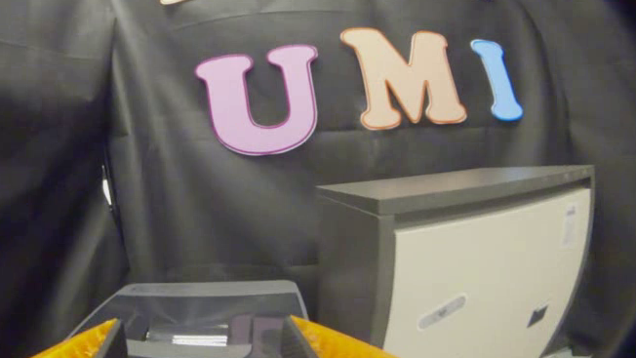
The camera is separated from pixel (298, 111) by 39.7 centimetres.
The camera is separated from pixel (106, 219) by 34.6 centimetres.
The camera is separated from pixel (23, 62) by 24.5 centimetres.
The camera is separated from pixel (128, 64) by 35.2 centimetres.
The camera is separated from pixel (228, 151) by 39.7 centimetres.
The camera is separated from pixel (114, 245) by 34.9 centimetres.
